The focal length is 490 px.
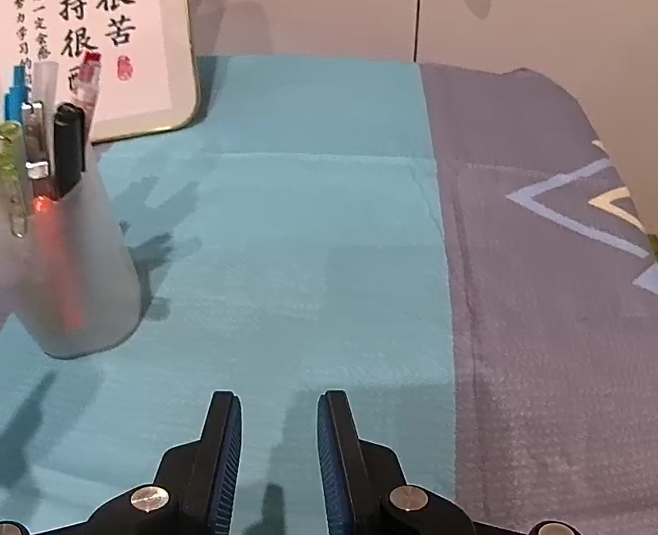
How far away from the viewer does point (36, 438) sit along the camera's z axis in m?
0.195

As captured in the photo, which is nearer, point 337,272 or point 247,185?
point 337,272

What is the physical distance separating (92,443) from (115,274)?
0.272 ft

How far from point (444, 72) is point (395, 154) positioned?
0.166m

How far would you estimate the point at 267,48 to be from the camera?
657 mm

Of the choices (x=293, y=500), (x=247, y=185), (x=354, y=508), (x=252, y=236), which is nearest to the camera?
(x=354, y=508)

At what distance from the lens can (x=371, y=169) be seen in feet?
1.103

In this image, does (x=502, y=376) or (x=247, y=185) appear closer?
(x=502, y=376)

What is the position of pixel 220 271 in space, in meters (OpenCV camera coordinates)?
(-0.061, 0.002, 0.272)

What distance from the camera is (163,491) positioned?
0.251 feet

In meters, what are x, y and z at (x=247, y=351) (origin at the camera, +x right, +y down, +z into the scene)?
(-0.040, 0.041, 0.236)

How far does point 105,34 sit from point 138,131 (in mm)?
88

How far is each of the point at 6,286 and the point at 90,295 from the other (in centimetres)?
4.1

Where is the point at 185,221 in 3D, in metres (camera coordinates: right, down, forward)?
(-0.091, -0.029, 0.300)

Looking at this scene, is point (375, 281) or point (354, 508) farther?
point (375, 281)

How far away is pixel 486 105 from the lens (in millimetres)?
407

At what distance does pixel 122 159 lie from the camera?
35.0 centimetres

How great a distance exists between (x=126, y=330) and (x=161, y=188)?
12.4cm

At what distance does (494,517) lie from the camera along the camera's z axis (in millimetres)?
179

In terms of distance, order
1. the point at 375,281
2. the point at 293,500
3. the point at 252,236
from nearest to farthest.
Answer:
the point at 293,500 → the point at 375,281 → the point at 252,236

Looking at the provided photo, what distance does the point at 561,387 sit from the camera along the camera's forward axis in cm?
22.1

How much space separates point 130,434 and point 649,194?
2.716ft

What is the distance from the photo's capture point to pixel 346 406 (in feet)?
0.375
